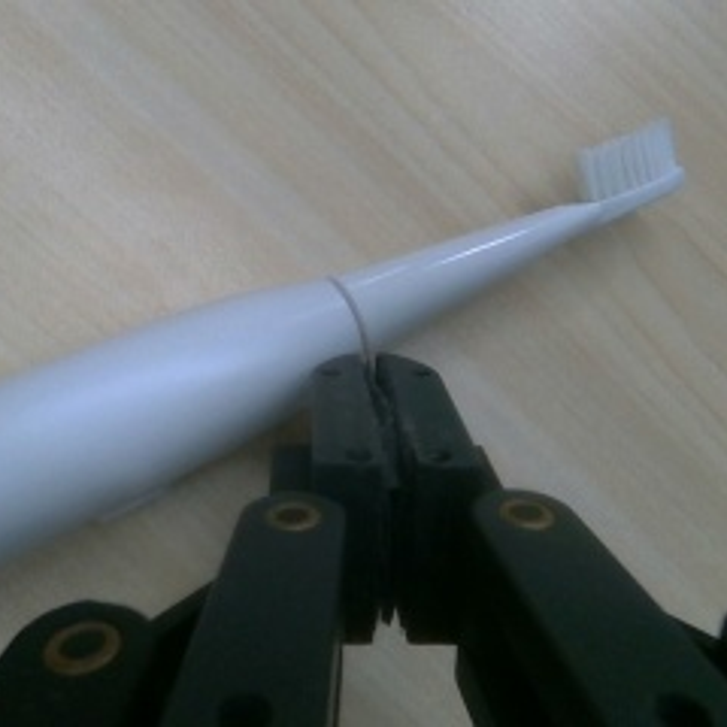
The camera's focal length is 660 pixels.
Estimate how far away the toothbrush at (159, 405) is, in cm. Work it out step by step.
Physical size ≈ 2.6 cm
Opposite edges: (127, 334), (190, 472)
Size in the image = sqrt((190 - 127)^2 + (472 - 334)^2) = 152 px
Depth = focal length * physical size / size in the image = 660 * 2.6 / 152 = 11.3 cm
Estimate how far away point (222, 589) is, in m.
0.06
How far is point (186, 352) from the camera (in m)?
0.10
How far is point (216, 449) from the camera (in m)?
0.10
